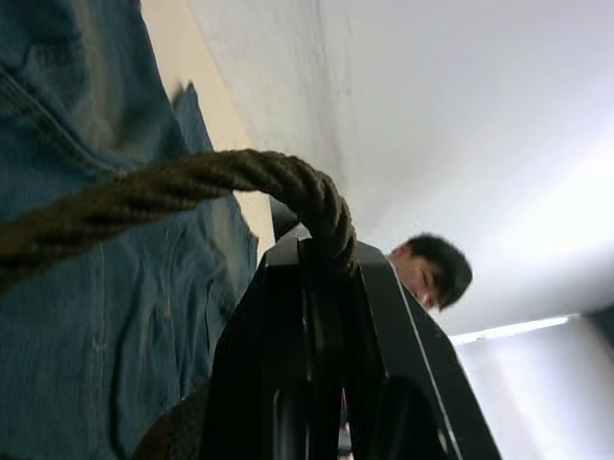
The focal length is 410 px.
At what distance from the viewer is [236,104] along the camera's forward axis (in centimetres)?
72.2

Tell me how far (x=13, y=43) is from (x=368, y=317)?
0.199 meters

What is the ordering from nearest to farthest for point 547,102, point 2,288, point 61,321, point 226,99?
point 2,288
point 61,321
point 226,99
point 547,102

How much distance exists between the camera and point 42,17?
0.632 ft

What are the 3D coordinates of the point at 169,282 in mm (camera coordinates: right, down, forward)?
(-107, 40, 314)

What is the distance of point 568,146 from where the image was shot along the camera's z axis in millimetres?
1035

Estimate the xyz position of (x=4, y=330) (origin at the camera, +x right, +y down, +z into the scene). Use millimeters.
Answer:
(-119, 40, 155)

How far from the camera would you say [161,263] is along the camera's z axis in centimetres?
30.5

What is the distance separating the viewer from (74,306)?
20.2cm

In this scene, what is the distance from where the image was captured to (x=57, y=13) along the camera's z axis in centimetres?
20.2

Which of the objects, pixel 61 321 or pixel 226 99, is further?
pixel 226 99

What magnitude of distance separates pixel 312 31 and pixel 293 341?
2.321ft

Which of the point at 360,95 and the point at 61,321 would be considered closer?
the point at 61,321

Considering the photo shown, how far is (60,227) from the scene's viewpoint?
5.9cm

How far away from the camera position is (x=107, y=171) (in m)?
0.231

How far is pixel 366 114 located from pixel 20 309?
79.7 cm

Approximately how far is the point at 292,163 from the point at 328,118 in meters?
0.837

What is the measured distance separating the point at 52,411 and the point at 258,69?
0.598 meters

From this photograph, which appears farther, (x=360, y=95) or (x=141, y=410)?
(x=360, y=95)

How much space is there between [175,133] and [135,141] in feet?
0.206

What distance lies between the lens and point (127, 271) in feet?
0.839

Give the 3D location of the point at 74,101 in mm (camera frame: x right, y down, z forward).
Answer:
(-118, -65, 204)

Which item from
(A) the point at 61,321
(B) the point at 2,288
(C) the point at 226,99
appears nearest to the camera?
(B) the point at 2,288
